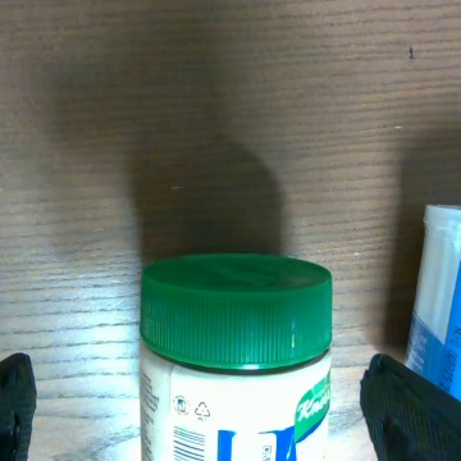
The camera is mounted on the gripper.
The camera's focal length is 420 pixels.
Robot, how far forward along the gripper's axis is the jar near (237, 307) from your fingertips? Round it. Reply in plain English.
Roughly 1 in.
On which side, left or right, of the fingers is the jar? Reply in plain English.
Pretty sure it's right.
